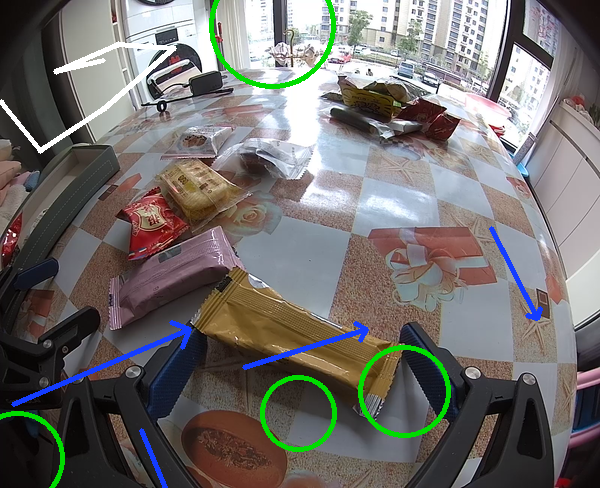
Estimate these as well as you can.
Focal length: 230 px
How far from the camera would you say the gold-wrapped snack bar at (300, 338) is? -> 0.096 m
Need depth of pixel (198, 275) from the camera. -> 0.117 m
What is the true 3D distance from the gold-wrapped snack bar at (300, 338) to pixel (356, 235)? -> 0.079 m
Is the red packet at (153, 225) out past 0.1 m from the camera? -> yes
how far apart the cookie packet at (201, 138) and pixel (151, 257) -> 0.132 m
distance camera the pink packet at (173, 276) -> 0.113 m
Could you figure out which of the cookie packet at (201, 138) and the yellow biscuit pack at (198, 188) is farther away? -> the cookie packet
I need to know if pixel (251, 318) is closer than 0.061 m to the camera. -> no
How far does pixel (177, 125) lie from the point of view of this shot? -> 0.261 m
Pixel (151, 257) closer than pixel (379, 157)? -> yes
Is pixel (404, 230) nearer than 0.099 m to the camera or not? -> no
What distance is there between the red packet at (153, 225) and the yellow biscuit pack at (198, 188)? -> 0.043 m
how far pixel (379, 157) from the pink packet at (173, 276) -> 0.200 m
